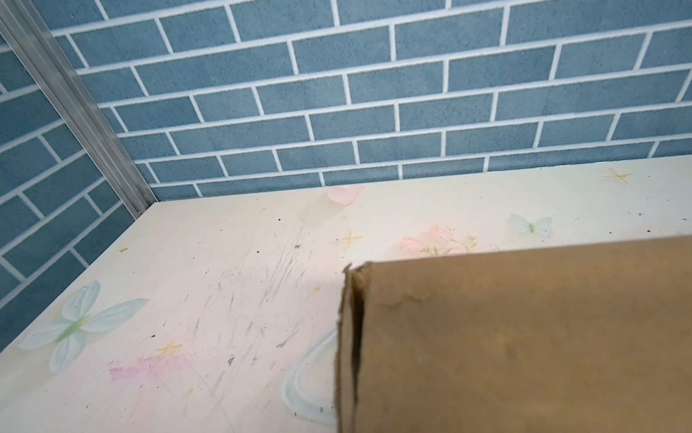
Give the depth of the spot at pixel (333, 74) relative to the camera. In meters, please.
0.404 m, roughly.
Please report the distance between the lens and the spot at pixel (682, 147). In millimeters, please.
382 mm.
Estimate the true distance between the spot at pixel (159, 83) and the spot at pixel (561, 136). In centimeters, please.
Straight line: 55.4 cm.
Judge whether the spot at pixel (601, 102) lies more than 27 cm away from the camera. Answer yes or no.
Yes.
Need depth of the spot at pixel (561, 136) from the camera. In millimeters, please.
Approximately 399 mm.
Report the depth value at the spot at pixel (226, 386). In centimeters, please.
I'd say 23.2 cm.
